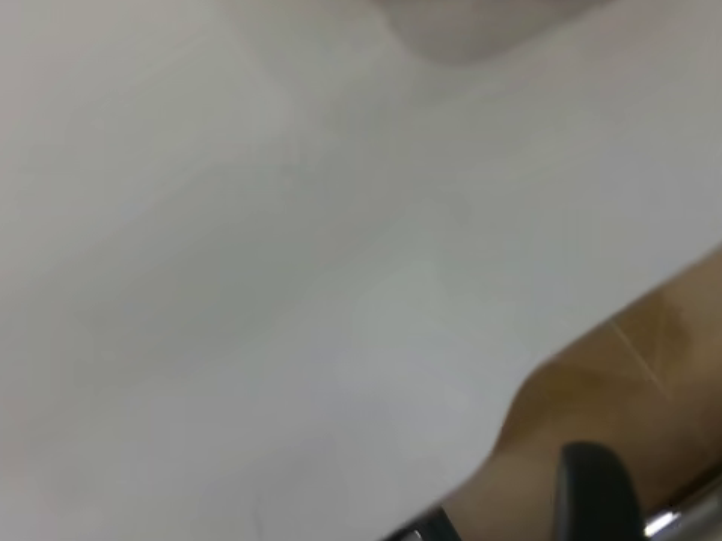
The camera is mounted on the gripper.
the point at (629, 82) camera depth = 17.8in
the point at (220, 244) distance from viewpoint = 17.3in
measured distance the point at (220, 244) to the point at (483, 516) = 38.1in
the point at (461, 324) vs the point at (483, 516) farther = the point at (483, 516)
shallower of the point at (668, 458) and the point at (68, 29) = the point at (68, 29)
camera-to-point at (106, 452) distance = 16.4in
